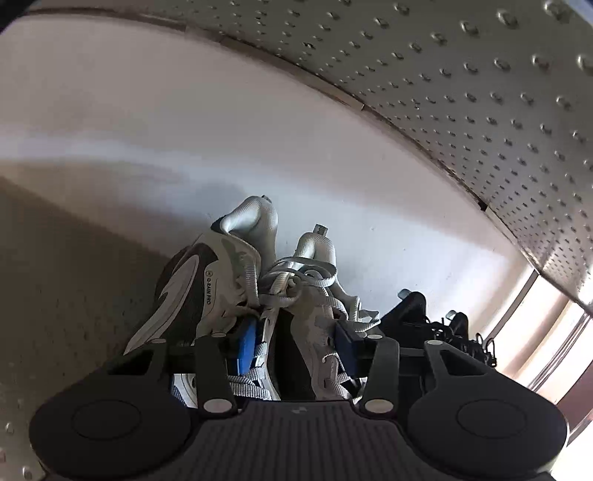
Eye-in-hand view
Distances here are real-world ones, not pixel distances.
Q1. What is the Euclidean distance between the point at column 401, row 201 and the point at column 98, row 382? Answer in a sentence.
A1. That's roughly 13.7 inches.

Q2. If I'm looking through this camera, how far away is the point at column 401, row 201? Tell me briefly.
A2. Close to 13.1 inches.

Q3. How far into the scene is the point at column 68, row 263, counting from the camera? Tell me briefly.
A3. About 6.5 inches from the camera.

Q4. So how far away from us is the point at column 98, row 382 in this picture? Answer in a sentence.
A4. Its depth is about 2.1 inches.

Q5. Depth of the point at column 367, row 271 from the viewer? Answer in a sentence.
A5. The camera is 14.4 inches from the point at column 367, row 271.

